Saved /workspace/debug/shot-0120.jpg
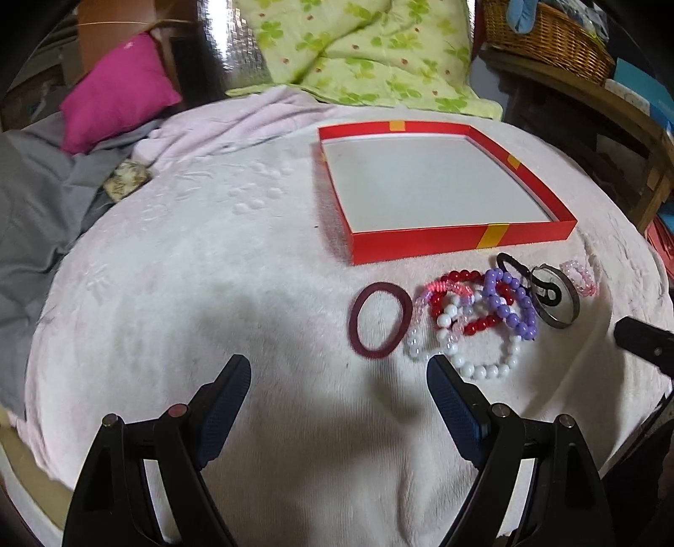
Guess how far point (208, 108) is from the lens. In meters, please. 0.461 meters
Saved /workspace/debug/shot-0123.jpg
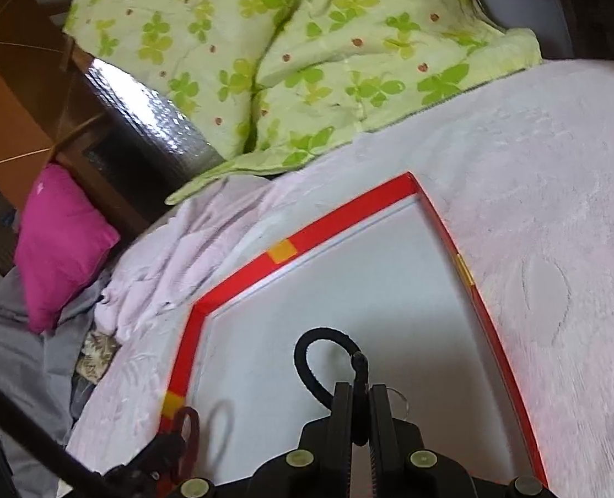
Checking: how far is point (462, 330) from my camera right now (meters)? 0.168 meters
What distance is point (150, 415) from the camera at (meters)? 0.319 meters
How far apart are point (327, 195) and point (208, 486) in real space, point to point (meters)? 0.382 meters
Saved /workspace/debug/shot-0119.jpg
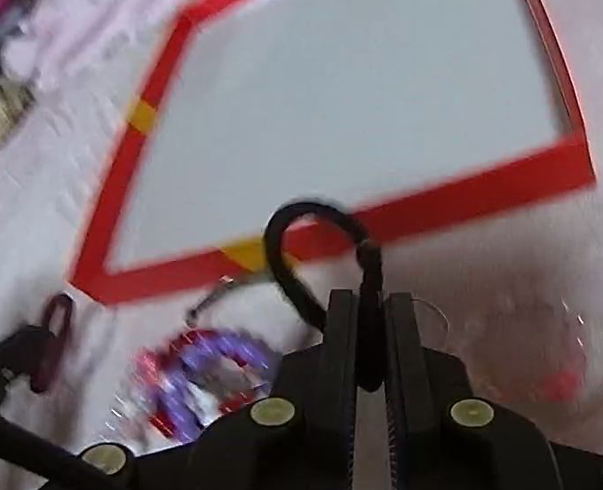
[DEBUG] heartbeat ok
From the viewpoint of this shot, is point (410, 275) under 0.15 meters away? no
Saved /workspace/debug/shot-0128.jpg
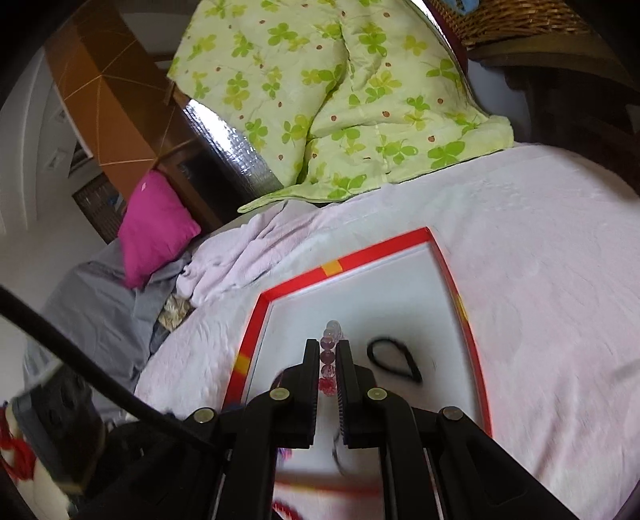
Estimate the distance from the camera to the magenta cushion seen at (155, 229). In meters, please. 0.684 meters
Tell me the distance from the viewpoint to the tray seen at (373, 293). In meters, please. 0.281 meters
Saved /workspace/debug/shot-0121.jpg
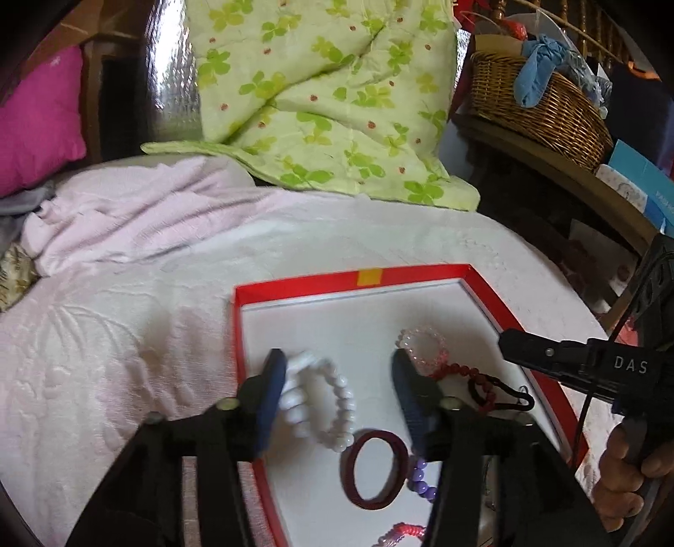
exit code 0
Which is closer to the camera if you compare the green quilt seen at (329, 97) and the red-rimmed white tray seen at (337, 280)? the red-rimmed white tray
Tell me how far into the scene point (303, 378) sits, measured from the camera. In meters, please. 0.180 meters
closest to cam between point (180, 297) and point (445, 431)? point (445, 431)
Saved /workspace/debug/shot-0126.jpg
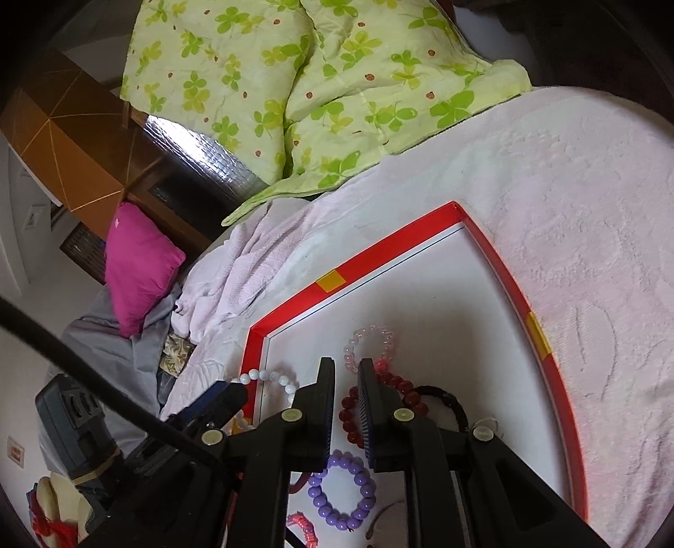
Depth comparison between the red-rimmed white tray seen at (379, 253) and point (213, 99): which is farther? point (213, 99)
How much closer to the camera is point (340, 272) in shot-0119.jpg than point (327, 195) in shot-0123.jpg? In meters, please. 0.195 meters
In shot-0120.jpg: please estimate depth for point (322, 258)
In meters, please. 0.211 meters
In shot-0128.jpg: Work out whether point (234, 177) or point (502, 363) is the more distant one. point (234, 177)
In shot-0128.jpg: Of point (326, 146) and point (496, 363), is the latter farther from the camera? no
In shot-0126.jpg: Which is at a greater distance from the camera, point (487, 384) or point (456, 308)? point (456, 308)
